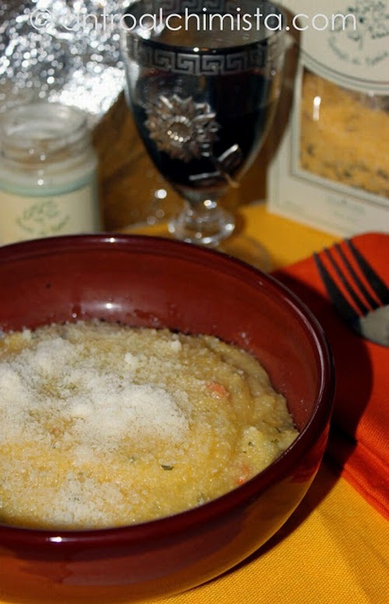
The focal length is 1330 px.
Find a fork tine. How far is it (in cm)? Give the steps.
Location: (336, 294)
Opposite edges: (313, 254), (355, 326)
Size in pixels = sqrt((355 - 313)^2 + (326 - 254)^2) = 83 px
Actual size ≈ 4.3 cm
Depth = focal length * actual size / size in pixels = 1330 * 4.3 / 83 = 68.9 cm
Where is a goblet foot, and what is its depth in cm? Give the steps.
Location: (202, 226)
Opposite edges: (168, 226), (234, 225)
Size in pixels = sqrt((234 - 168)^2 + (226 - 225)^2) = 66 px
Actual size ≈ 3.9 cm
Depth = focal length * actual size / size in pixels = 1330 * 3.9 / 66 = 78.6 cm
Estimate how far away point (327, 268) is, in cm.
70.4
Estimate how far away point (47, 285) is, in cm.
64.4
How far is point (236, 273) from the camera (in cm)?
62.0
